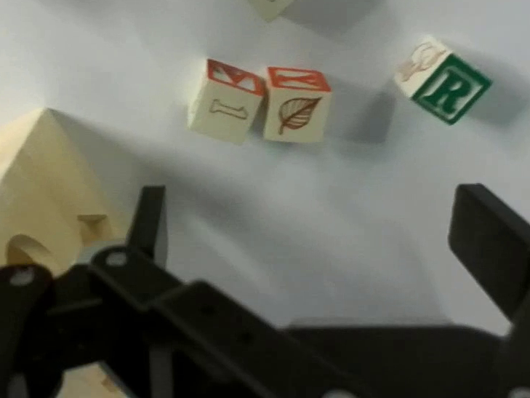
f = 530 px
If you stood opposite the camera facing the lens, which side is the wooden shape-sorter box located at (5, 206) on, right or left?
Right.

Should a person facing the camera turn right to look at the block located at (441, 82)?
No.

